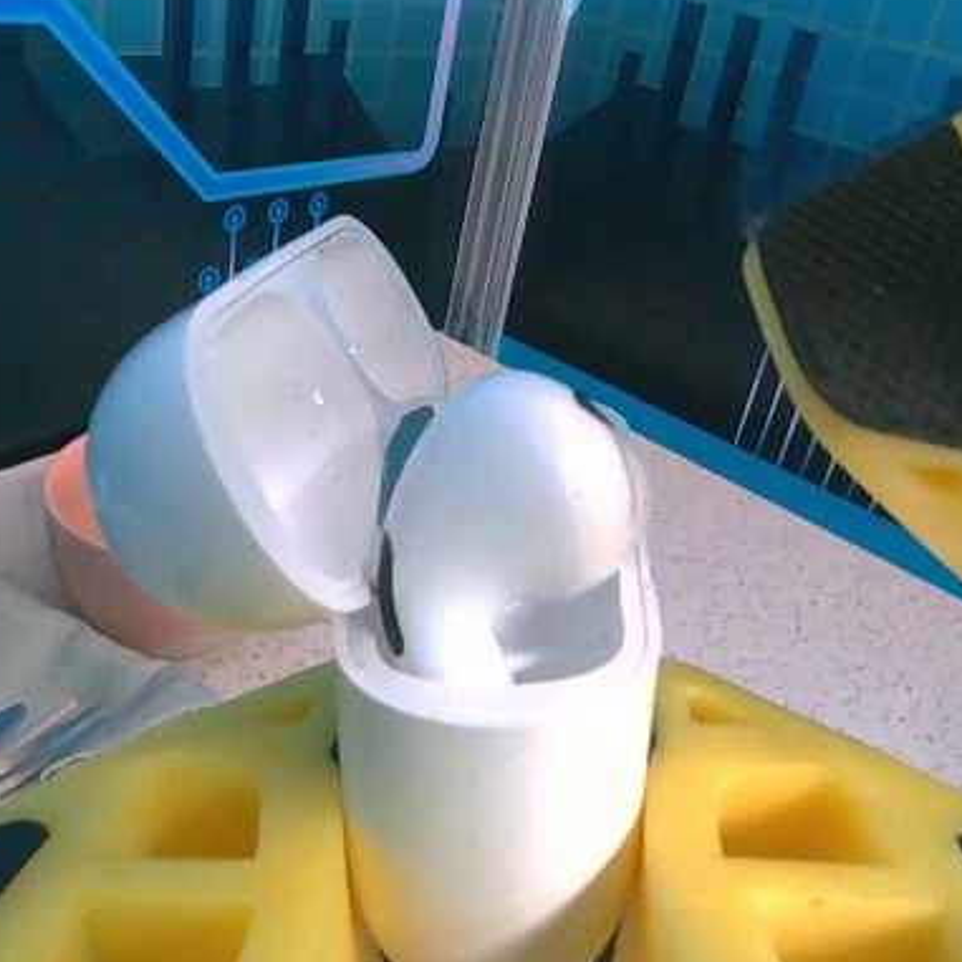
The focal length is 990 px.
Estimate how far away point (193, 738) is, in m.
0.07
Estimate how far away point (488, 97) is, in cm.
78.9
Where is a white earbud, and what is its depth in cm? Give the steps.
Pixel: (516, 503)
Edge pixels: (389, 634), (605, 414)
Apparent span = sqrt((605 - 389)^2 + (634 - 414)^2) = 308 px
True span: about 2.0 cm
Depth = focal length * true span / apparent span = 990 * 2.0 / 308 = 6.4 cm
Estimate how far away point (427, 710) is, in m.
0.06
